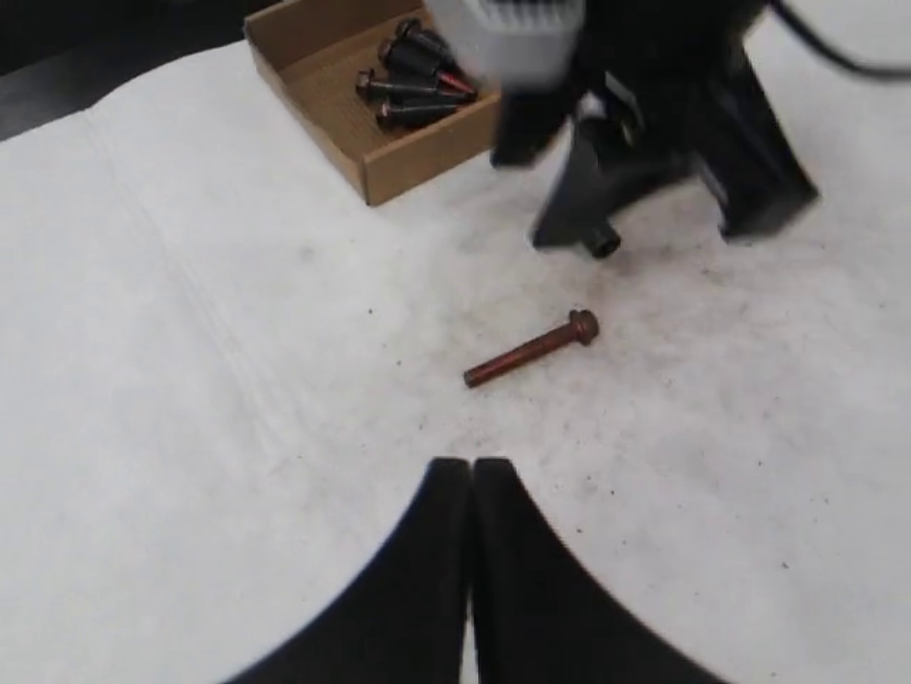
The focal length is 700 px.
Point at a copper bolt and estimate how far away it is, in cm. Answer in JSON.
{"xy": [584, 328], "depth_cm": 35.7}
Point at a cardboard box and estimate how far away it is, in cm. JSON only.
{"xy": [311, 46], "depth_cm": 48.9}
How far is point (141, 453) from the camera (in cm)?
33.8
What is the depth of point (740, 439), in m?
0.337
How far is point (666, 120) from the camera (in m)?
0.219
